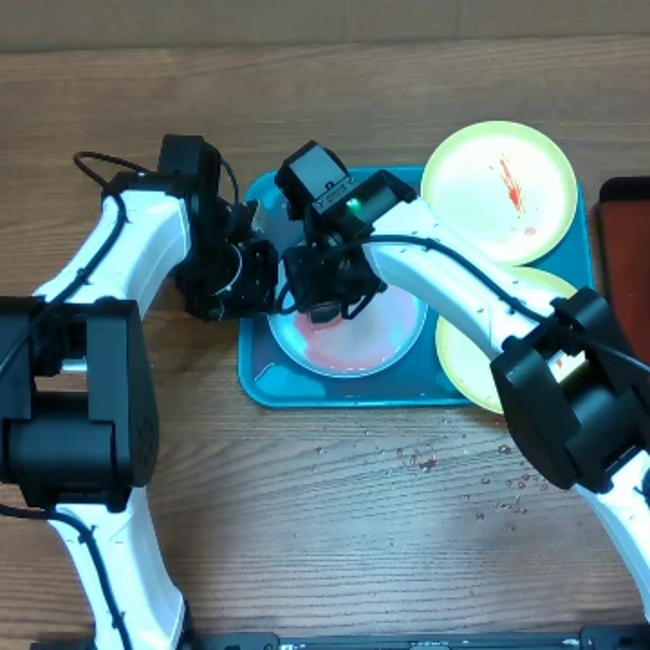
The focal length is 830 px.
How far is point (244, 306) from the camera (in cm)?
86.4
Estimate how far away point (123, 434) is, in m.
0.513
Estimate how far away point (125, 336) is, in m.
0.507
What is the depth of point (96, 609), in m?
0.626
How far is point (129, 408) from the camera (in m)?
0.511
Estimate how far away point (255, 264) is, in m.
0.852
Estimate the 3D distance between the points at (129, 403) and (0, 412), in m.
0.082
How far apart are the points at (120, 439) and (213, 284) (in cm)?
32.2
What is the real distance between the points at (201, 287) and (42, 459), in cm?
32.7
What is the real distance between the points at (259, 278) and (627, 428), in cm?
41.2
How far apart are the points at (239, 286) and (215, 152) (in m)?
0.134
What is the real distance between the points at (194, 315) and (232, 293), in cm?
5.5
